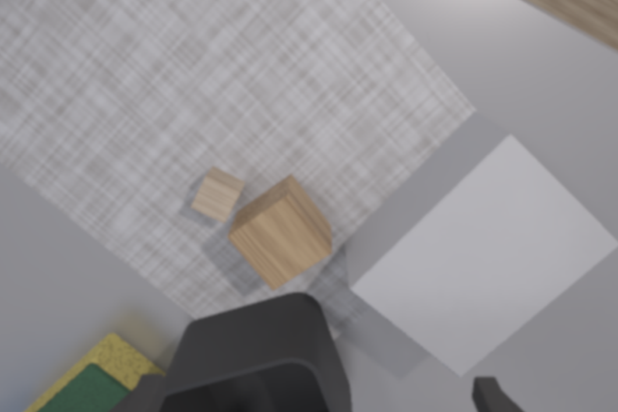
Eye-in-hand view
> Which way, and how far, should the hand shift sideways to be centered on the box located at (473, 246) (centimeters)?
8.0 cm to the right to line up with the box located at (473, 246).
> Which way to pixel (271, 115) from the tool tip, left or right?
From what I can see, left.
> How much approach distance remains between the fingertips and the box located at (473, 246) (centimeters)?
11.3 cm.
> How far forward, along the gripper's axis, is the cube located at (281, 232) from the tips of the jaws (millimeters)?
I'd say 134 mm.
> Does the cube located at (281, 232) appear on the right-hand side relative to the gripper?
No.
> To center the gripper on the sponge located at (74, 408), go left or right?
It's left for the sponge located at (74, 408).
